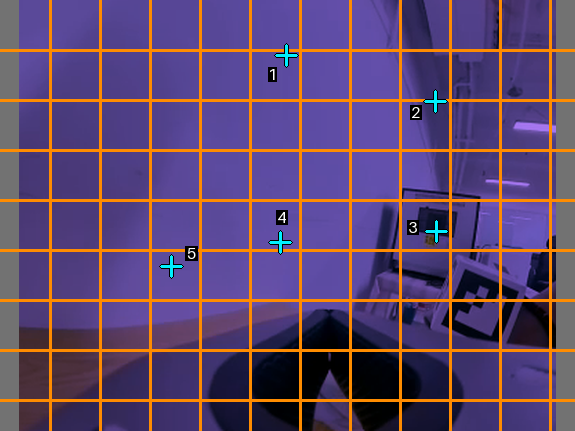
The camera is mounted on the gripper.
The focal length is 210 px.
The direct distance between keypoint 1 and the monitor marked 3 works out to 100.5 cm.
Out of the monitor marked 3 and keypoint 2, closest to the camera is the monitor marked 3.
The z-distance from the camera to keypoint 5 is 34.4 cm.
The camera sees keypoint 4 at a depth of 53.6 cm.
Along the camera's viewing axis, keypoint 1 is 44.2 cm out.
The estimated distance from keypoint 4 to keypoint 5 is 26.6 cm.
